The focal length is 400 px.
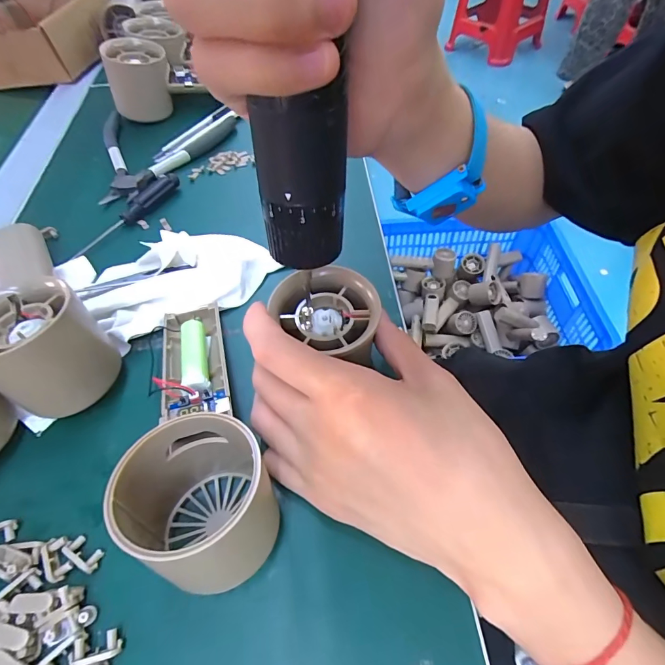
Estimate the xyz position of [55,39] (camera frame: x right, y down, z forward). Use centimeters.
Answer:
(-30.9, -32.7, 44.5)

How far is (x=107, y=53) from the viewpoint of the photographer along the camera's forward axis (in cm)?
37.9

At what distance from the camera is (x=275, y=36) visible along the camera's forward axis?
10.4 centimetres

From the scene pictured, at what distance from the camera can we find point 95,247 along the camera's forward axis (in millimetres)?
297

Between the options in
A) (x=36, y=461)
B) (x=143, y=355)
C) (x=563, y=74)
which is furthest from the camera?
(x=563, y=74)

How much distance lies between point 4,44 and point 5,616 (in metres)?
0.56

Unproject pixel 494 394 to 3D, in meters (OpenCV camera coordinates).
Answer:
(0.138, 0.053, 0.340)

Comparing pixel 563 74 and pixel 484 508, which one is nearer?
pixel 484 508

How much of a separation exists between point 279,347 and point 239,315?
0.11 m

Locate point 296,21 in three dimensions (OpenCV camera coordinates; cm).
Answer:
(-0.9, -8.0, 10.3)

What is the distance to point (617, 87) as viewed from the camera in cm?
24.9

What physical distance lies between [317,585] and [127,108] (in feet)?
1.45

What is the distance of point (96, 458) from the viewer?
0.21m

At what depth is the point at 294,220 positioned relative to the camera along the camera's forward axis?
0.510 feet

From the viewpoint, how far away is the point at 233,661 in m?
0.17

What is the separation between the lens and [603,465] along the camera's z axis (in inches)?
10.65

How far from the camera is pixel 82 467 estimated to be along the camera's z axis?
212mm

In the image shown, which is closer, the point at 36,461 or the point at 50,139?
the point at 36,461

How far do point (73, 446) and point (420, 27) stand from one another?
25.4 centimetres

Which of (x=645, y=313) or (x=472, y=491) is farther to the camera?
(x=645, y=313)

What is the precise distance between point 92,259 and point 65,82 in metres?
0.33

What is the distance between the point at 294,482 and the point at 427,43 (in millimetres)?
186

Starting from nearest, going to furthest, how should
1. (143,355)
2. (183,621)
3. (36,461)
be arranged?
(183,621)
(36,461)
(143,355)
